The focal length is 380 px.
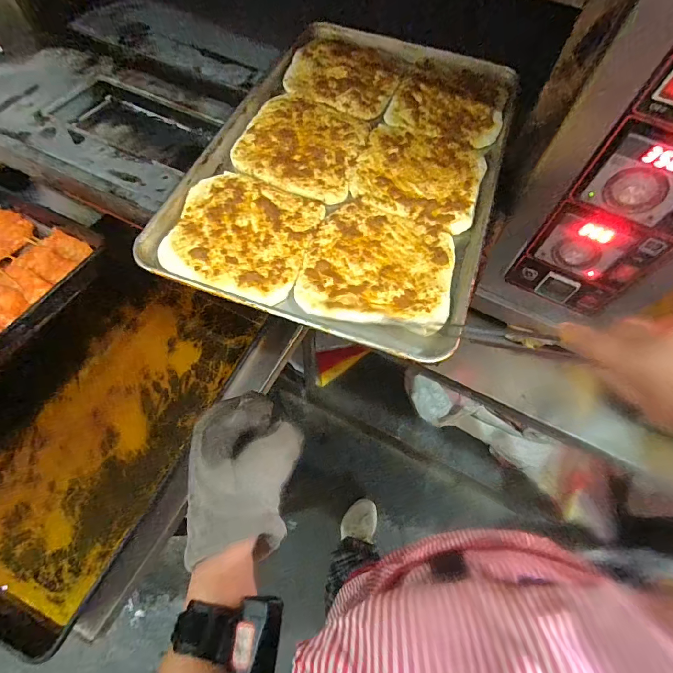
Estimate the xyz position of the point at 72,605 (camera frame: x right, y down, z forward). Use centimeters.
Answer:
(-32.7, 33.3, 46.9)

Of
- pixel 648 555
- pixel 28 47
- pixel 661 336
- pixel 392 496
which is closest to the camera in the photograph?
pixel 661 336

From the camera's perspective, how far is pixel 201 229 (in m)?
0.497

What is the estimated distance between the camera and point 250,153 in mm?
565

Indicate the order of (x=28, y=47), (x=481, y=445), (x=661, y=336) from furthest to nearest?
(x=481, y=445) → (x=28, y=47) → (x=661, y=336)

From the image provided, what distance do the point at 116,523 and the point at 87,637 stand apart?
12.9 cm

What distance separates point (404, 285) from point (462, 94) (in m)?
0.415

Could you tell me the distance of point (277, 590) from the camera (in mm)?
1147

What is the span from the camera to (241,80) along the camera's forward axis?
2.216 feet

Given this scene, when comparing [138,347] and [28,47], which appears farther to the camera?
[28,47]

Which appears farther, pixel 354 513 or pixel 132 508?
pixel 354 513

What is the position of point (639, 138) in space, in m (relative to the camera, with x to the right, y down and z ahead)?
(0.317, -0.207, 0.396)

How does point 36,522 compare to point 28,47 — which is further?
point 28,47

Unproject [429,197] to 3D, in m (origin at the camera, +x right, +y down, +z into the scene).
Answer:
(0.132, -0.197, 0.536)

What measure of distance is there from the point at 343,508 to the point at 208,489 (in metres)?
1.007

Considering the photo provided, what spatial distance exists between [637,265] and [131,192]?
0.710 metres

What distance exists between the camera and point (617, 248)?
0.500 metres

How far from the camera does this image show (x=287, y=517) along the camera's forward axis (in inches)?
48.81

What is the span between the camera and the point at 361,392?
1.221 m

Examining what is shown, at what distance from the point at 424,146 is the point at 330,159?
0.150m

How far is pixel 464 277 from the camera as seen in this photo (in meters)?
0.475

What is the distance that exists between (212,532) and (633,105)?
1.902ft

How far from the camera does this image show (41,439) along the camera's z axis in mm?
579
